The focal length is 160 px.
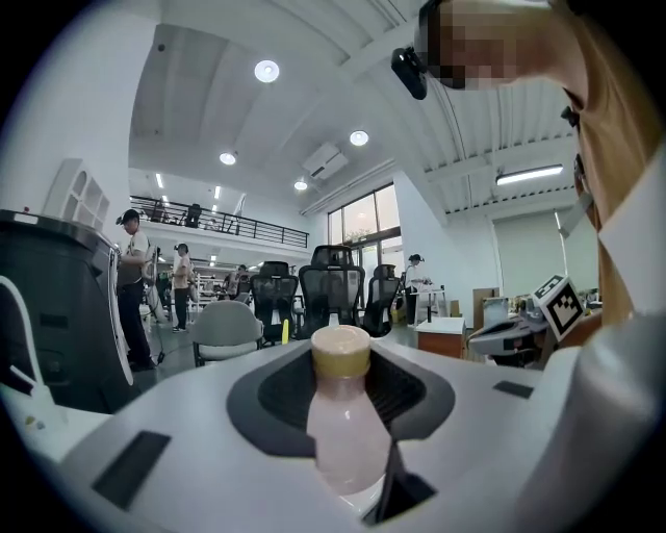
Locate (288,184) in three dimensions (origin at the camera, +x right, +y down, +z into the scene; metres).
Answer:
(-1.911, -3.256, 5.813)

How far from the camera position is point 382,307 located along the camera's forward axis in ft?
5.561

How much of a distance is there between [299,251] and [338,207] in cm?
235.8

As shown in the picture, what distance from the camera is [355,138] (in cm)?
343.1

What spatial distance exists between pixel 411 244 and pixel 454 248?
1.084m

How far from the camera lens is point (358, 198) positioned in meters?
5.477

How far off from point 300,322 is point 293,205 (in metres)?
6.031

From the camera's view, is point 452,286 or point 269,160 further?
point 269,160

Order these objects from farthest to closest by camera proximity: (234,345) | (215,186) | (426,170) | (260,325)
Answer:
(215,186) → (426,170) → (260,325) → (234,345)

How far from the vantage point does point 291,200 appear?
20.284 feet

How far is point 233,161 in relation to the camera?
12.240 ft

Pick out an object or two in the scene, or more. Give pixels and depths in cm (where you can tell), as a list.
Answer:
- tan cap (340, 352): 7.7 cm
- small pale pink bottle (342, 438)

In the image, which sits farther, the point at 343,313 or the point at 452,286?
the point at 452,286

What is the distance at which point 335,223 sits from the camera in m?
6.138

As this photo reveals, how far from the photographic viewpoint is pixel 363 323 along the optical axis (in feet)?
5.427

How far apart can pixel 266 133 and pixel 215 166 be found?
2118mm

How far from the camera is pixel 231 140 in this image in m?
3.627

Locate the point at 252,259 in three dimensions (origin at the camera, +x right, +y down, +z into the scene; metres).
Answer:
(-3.118, -0.203, 5.452)
